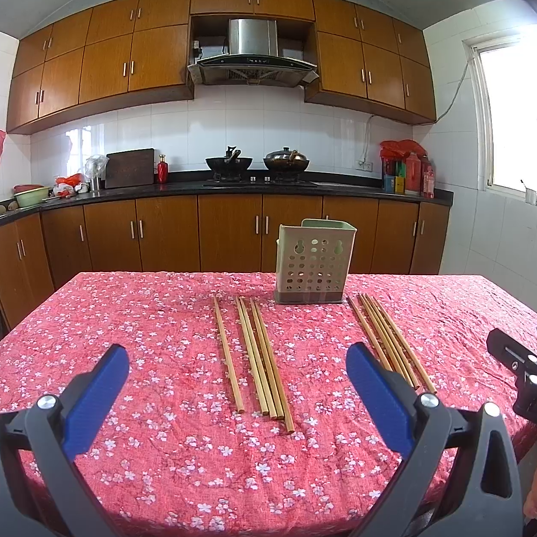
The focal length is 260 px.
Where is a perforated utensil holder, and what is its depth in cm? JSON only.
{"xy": [314, 252], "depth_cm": 43.0}
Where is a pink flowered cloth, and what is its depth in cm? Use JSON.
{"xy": [174, 464], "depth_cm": 18.4}
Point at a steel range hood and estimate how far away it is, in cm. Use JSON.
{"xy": [252, 63], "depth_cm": 128.2}
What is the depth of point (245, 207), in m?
1.518
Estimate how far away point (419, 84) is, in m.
1.352
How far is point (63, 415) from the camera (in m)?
0.058
